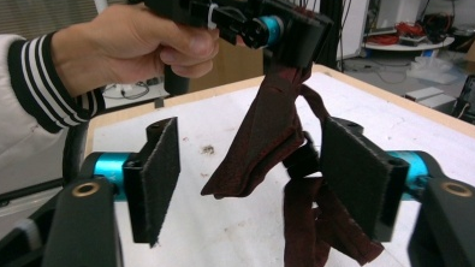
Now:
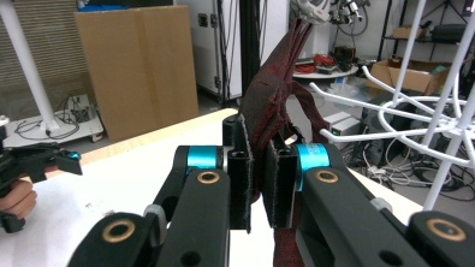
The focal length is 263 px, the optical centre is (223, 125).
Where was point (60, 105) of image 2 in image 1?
hidden
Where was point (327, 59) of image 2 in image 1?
[414, 28]
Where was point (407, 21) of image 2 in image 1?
out of view
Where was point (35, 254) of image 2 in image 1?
hidden
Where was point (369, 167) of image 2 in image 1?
hidden
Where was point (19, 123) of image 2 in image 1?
hidden
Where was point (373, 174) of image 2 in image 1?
hidden
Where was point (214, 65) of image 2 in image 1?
hidden
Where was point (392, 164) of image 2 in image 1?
out of view
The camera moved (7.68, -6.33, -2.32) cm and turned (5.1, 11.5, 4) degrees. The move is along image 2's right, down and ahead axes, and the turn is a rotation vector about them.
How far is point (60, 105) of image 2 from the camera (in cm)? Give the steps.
Match in image 1: hidden, so can't triangulate
Depth by eye ~ 221.2 cm
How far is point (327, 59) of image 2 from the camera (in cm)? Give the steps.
Match in image 1: (414, 28)
Lens distortion: small
Without the rotation = (414, 28) rotated by (-5.1, -11.5, -4) degrees = (334, 53)
Shift in x = 334 - 327 = 7 px, too small to triangulate
Depth by eye ~ 293.6 cm
